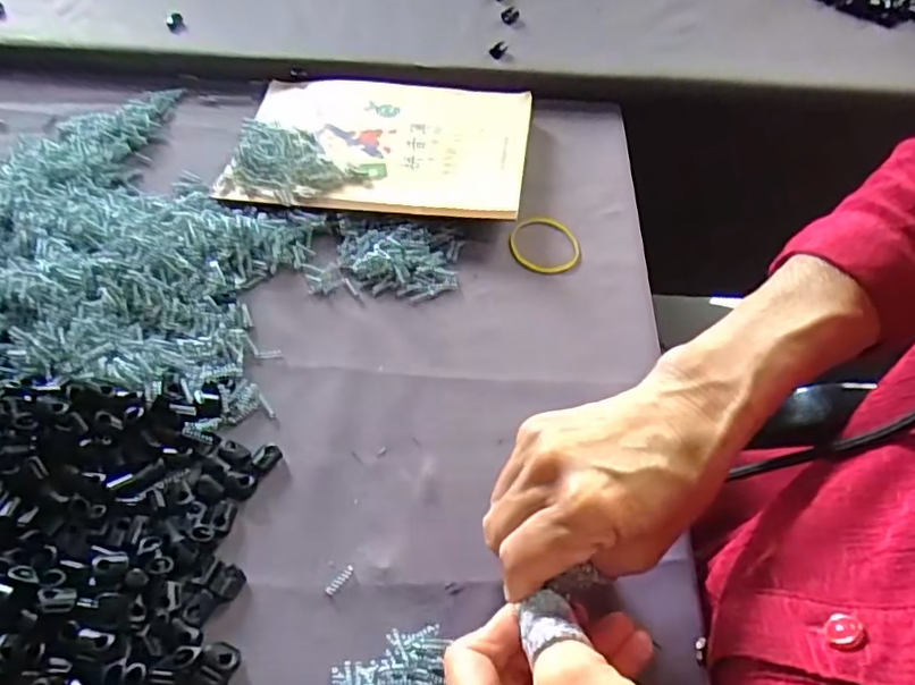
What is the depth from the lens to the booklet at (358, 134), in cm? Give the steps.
Opposite edges: (234, 154), (524, 176)
Real span across the view ≈ 20.9 cm
Span in pixels = √((524 − 234)² + (176 − 154)²) = 291 px
Focal length ≈ 660 px
Distance from the camera = focal length × real span ÷ span in pixels = 660 × 20.9 ÷ 291 = 47.4 cm
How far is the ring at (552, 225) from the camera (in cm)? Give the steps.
Opposite edges: (508, 245), (580, 245)
Real span across the view ≈ 4.6 cm
Span in pixels = 580 − 508 = 72 px
Distance from the camera = focal length × real span ÷ span in pixels = 660 × 4.6 ÷ 72 = 42.2 cm
